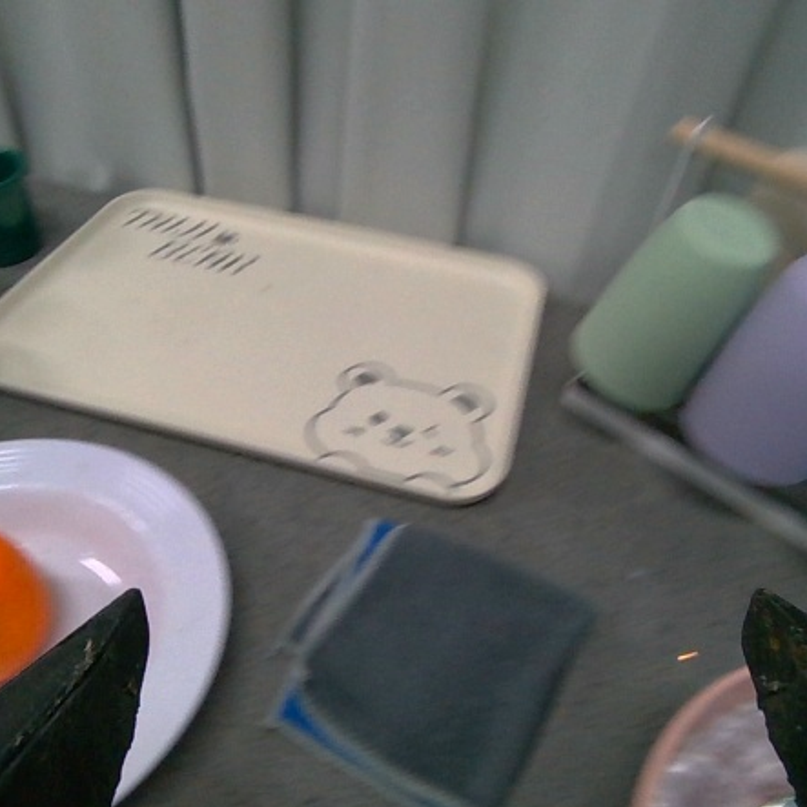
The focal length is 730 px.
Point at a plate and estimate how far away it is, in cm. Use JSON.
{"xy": [144, 549], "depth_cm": 38.3}
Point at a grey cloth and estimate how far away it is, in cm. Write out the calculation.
Pixel: (436, 665)
Opposite edges: (297, 613), (542, 727)
Size in pixels = sqrt((542 - 297)^2 + (727 - 613)^2) = 270 px
True size ≈ 13.1 cm
Depth = focal length * true size / size in pixels = 730 * 13.1 / 270 = 35.4 cm
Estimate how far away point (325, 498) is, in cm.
43.7
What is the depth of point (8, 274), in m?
0.585
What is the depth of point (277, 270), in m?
0.599
